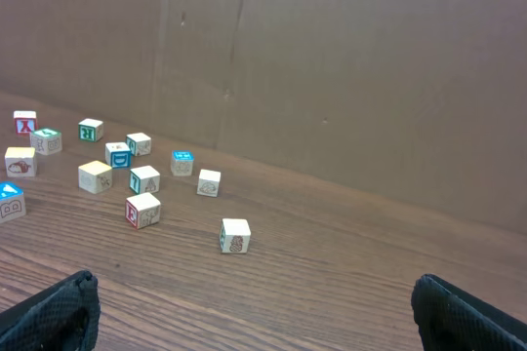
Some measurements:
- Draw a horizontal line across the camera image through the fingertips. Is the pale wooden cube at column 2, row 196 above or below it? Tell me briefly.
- In the camera image, the pale wooden cube at column 2, row 196 is above the fingertips.
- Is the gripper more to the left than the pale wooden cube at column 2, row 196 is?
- Nope.
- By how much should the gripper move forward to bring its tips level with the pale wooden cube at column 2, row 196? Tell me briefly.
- Still 218 mm.
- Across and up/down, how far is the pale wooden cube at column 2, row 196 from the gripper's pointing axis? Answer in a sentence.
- Go 277 mm left and 88 mm down.
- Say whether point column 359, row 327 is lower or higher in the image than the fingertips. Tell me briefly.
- In the image, point column 359, row 327 appears lower than the fingertips.
